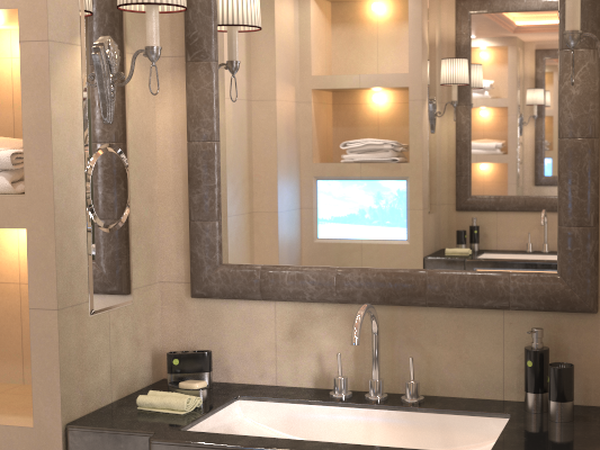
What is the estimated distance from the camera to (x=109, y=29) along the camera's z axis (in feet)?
8.66

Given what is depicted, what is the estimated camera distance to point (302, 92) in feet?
8.84

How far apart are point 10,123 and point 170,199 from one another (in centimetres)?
50

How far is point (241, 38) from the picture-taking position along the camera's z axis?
9.01 feet

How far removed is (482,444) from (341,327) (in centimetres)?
51

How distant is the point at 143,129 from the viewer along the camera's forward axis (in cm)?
282

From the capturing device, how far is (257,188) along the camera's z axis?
9.07 feet

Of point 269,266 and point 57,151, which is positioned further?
point 269,266

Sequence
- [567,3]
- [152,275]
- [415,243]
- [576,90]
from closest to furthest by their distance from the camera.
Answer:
[567,3], [576,90], [415,243], [152,275]

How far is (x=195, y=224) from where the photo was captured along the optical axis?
2821mm

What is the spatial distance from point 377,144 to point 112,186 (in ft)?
2.31

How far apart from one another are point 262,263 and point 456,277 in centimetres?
55

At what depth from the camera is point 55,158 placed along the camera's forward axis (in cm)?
244

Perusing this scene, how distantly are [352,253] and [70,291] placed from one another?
0.73 meters

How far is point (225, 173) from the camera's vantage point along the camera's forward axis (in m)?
2.80

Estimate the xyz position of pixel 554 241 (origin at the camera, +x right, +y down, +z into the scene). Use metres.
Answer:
(0.64, 0.04, 2.48)

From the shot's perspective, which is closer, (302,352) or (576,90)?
(576,90)

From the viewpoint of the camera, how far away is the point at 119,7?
259cm

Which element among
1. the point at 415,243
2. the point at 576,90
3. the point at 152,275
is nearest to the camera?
the point at 576,90

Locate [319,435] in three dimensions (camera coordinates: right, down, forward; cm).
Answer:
(5, 55, 262)

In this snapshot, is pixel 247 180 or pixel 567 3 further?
pixel 247 180

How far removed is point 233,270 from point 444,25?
2.89 ft

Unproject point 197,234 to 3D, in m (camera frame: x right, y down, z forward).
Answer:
(-0.28, 0.03, 2.82)
